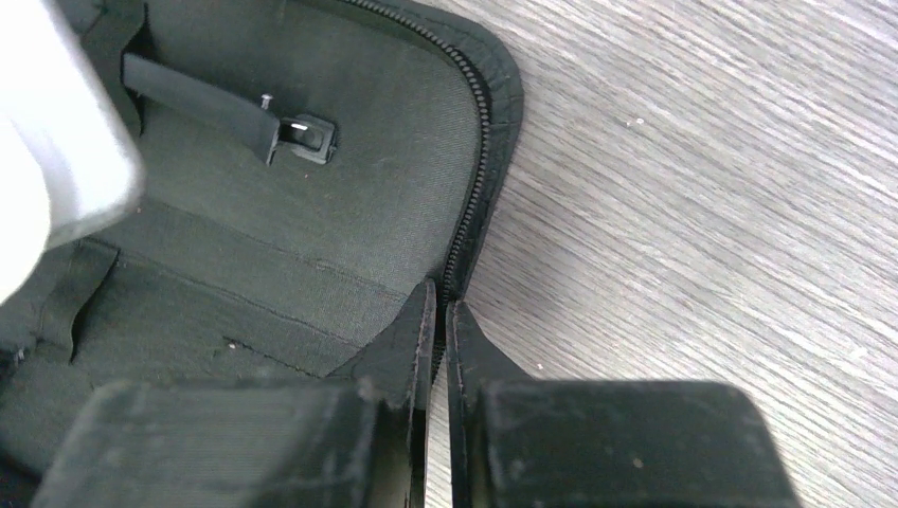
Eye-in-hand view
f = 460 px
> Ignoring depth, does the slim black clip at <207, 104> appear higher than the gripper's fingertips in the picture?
yes
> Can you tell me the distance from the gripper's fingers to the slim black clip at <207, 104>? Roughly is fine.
4 inches
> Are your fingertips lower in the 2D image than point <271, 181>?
yes
